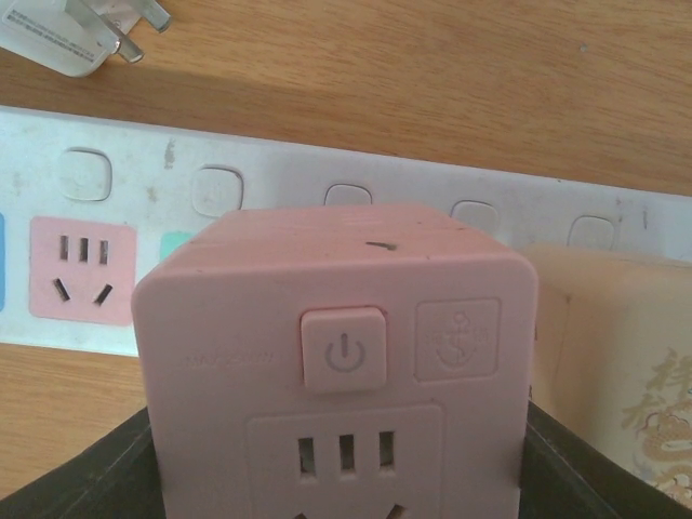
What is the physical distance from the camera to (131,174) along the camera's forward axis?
134mm

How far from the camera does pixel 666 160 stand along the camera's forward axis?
0.558ft

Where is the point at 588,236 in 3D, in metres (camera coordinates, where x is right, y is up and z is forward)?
(0.083, 0.007, 0.143)

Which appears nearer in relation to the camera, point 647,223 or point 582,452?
point 582,452

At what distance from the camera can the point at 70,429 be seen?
178mm

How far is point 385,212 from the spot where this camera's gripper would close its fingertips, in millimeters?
48

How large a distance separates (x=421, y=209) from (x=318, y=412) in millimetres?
66

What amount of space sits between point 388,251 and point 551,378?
0.070 m

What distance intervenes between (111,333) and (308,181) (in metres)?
0.084

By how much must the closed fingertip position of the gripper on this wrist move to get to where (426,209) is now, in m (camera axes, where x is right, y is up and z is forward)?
(0.022, 0.046, 0.018)

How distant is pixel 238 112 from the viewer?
16.0 cm

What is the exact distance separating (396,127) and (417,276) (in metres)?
0.115

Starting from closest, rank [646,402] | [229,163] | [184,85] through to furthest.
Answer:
[646,402]
[229,163]
[184,85]

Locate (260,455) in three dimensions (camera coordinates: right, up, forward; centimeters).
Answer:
(-1.3, -3.0, 6.5)

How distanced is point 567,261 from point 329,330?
3.31 inches

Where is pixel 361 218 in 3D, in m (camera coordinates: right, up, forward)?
(0.004, 0.009, 0.099)

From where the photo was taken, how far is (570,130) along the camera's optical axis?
167 millimetres

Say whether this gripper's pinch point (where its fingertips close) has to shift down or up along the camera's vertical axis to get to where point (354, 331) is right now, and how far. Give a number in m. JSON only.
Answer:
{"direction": "up", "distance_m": 0.023}

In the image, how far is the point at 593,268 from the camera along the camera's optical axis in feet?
0.335

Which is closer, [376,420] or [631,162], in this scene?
[376,420]

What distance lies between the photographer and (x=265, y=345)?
6.1 centimetres

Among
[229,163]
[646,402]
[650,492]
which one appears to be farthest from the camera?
[229,163]

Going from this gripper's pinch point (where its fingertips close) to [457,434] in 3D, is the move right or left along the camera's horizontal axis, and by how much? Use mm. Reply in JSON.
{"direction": "right", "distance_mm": 18}

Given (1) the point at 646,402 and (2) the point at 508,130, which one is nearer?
(1) the point at 646,402

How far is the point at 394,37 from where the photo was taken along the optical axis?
0.519 feet

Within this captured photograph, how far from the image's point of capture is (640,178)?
17.1cm

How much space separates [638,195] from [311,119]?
118mm
